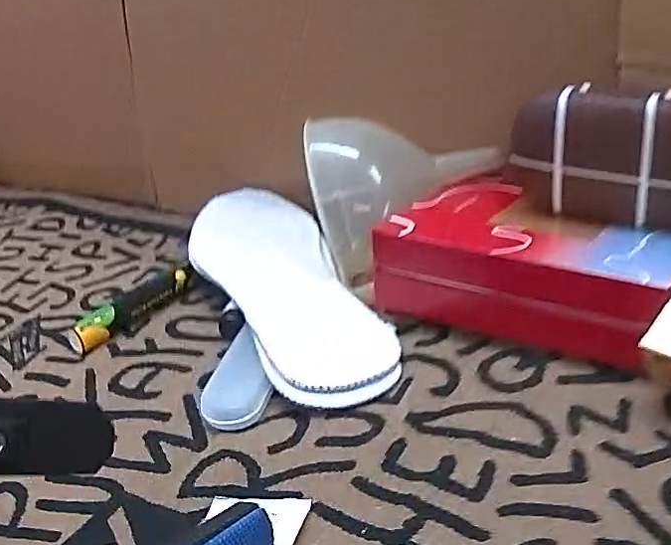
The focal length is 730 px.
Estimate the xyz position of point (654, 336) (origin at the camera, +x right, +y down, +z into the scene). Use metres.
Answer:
(0.121, 0.024, 0.263)

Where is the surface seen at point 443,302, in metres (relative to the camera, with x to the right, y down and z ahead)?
(0.050, 0.014, 0.339)

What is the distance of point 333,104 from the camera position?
445mm

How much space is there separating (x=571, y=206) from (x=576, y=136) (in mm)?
35

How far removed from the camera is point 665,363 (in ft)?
0.85

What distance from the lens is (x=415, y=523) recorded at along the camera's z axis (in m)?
0.24

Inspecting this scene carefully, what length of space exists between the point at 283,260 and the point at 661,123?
8.32 inches

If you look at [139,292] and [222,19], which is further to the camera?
[222,19]

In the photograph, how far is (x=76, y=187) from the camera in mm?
626

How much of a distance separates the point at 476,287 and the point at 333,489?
0.375 ft

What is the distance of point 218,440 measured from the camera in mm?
305

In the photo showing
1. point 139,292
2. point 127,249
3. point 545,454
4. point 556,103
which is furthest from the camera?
point 127,249

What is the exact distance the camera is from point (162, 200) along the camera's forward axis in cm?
56.6

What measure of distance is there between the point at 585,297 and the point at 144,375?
214 millimetres

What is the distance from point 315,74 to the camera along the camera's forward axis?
0.44 m

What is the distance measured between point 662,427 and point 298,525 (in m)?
0.14

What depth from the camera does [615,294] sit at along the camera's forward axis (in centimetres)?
28.4

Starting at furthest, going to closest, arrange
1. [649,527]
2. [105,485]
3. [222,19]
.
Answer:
[222,19] > [105,485] > [649,527]

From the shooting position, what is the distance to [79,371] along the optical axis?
1.213 ft

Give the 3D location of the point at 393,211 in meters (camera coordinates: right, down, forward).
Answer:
(0.030, -0.032, 0.386)

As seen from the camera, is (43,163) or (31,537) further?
(43,163)

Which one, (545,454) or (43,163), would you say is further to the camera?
(43,163)

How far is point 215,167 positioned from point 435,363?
261 mm
